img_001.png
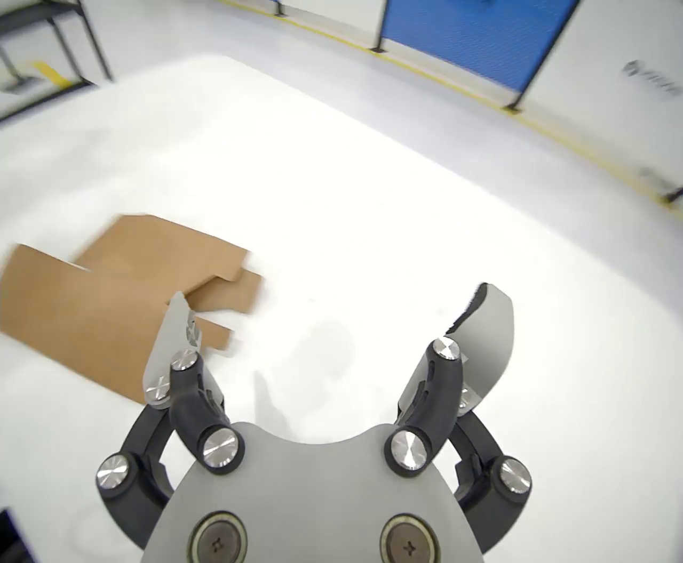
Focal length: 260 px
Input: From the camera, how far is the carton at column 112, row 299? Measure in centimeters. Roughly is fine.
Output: 21
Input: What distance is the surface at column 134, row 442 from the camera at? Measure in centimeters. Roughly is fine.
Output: 8
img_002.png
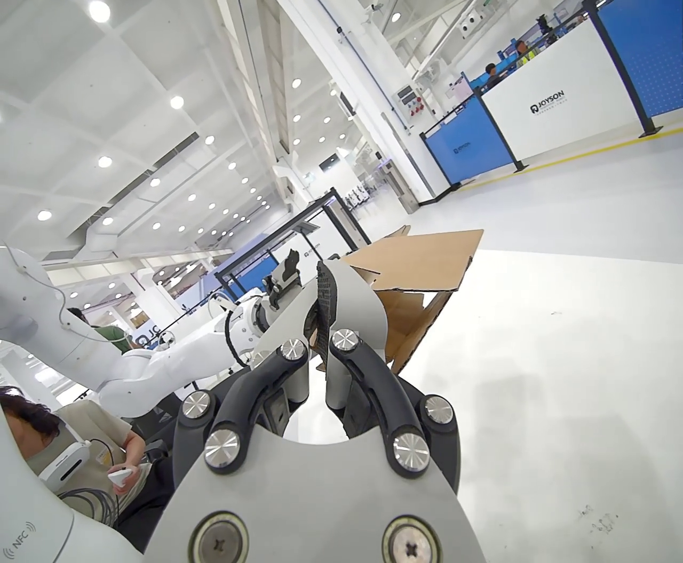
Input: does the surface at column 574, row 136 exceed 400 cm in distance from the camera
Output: No
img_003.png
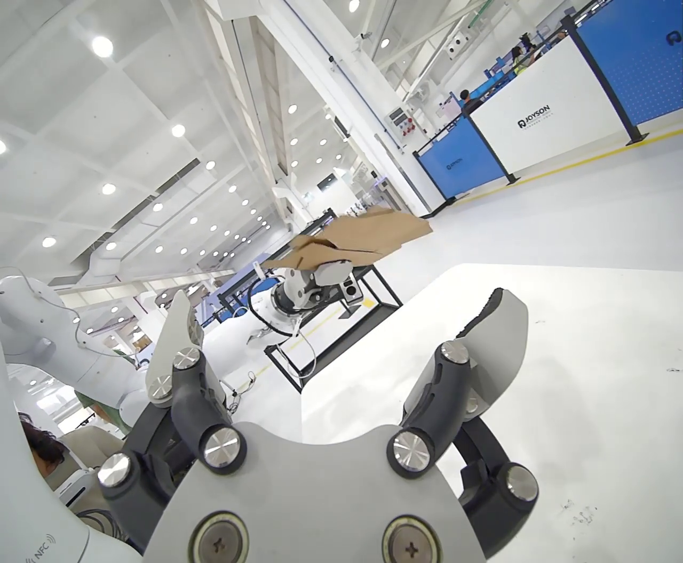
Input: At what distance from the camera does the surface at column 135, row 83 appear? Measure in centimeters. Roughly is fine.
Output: 298
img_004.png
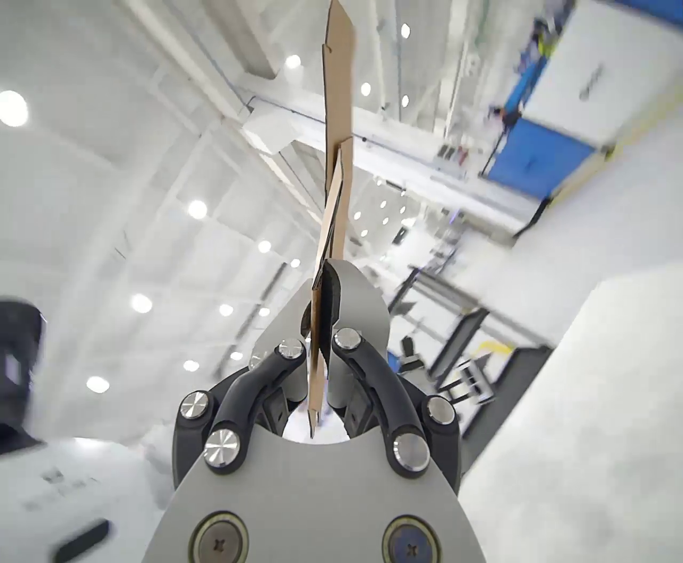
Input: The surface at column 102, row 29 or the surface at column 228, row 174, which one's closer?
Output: surface at column 102, row 29
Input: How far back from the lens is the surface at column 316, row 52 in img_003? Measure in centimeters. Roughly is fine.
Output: 302
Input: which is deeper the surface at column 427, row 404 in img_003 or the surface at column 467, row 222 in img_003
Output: surface at column 467, row 222 in img_003
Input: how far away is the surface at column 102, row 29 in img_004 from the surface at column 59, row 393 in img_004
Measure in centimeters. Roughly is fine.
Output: 407
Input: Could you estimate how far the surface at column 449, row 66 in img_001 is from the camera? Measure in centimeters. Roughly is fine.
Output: 220
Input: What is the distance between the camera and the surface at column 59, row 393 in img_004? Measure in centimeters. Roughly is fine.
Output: 299
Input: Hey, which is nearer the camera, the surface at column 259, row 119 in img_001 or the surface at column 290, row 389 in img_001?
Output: surface at column 290, row 389 in img_001
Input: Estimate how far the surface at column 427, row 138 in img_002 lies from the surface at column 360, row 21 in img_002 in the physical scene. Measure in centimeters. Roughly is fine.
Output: 178
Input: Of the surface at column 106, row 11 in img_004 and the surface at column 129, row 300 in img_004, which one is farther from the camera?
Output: surface at column 129, row 300 in img_004
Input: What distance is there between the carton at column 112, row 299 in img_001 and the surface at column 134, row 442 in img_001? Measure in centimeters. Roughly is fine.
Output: 18
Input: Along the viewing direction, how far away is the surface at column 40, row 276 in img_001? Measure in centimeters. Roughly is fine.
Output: 21
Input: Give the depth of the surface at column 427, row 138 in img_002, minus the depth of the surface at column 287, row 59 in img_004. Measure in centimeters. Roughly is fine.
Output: 65
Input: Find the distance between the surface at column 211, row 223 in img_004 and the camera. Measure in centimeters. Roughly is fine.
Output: 381
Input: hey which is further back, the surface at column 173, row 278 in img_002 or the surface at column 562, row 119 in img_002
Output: surface at column 173, row 278 in img_002
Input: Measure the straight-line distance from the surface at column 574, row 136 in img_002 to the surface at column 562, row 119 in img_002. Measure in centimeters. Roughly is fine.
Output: 21
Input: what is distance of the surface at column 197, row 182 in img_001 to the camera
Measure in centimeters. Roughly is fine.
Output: 34
